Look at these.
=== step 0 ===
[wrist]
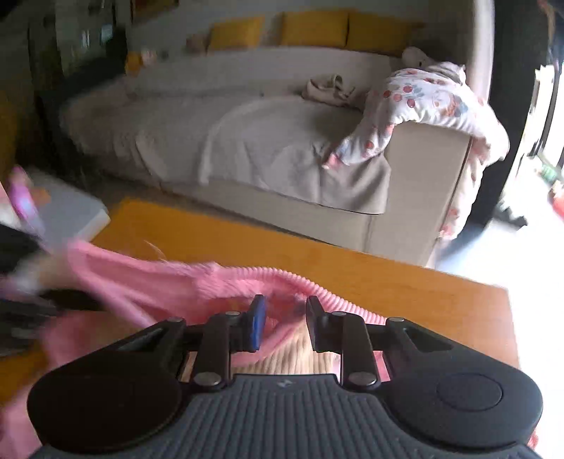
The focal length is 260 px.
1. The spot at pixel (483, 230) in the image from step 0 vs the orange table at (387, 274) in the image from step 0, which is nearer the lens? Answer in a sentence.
Of the orange table at (387, 274) in the image from step 0 and the spot at pixel (483, 230) in the image from step 0, the one nearer the lens is the orange table at (387, 274) in the image from step 0.
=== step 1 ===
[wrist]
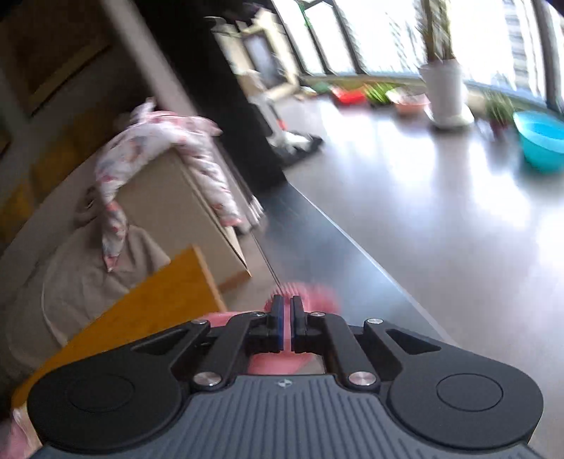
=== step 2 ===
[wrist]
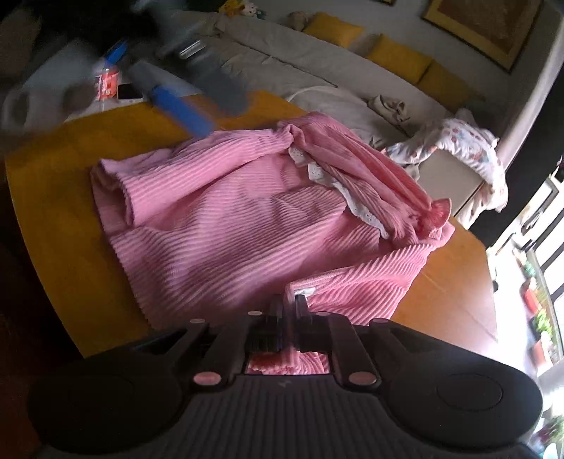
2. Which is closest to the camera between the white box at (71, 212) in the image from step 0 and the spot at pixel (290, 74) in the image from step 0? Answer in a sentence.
Of the white box at (71, 212) in the image from step 0 and the spot at pixel (290, 74) in the image from step 0, the shallower in depth is the white box at (71, 212) in the image from step 0.
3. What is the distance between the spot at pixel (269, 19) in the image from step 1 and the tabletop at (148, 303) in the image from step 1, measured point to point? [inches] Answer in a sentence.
The vector from the spot at pixel (269, 19) in the image from step 1 to the tabletop at (148, 303) in the image from step 1 has a length of 145.8 inches.
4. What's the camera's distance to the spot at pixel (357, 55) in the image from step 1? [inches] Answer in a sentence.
The camera is separated from the spot at pixel (357, 55) in the image from step 1 by 77.6 inches.
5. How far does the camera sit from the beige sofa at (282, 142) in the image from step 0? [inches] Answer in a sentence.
The beige sofa at (282, 142) in the image from step 0 appears at a camera distance of 31.5 inches.
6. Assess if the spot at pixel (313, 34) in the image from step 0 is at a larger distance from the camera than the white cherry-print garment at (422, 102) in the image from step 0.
yes
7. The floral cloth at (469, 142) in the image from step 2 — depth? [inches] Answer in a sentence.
From where the picture was taken, the floral cloth at (469, 142) in the image from step 2 is about 27.4 inches away.
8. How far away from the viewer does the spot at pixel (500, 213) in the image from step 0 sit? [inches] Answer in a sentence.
Looking through the camera, the spot at pixel (500, 213) in the image from step 0 is about 45.3 inches away.
